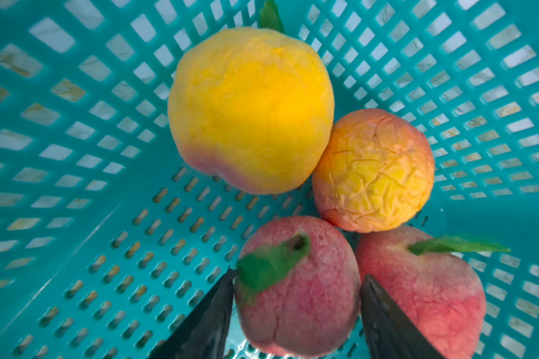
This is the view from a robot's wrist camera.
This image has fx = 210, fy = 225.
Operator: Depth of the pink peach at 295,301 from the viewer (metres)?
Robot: Approx. 0.08 metres
